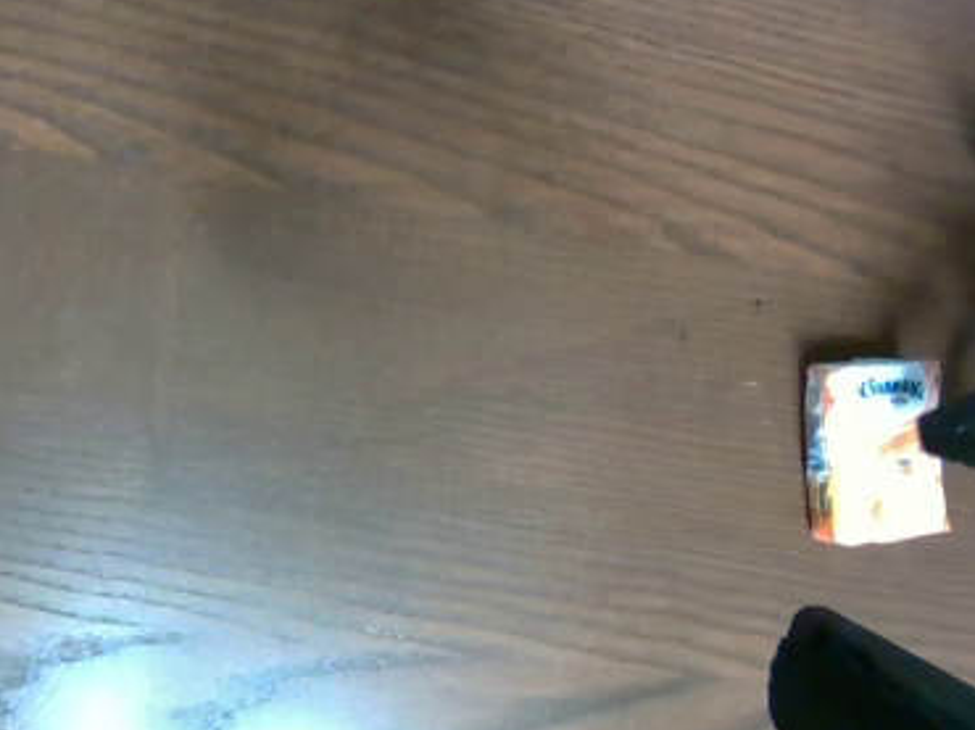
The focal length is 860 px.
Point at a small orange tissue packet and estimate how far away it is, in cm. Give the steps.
Position in the image: (873, 473)
Opposite edges: (869, 359), (879, 541)
Apparent size = √((879 − 869)² + (541 − 359)²) = 182 px
Physical size ≈ 7.5 cm
Depth = focal length × physical size ÷ apparent size = 860 × 7.5 ÷ 182 = 35.4 cm
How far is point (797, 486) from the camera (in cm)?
37.6
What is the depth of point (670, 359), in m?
0.37
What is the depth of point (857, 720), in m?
0.08
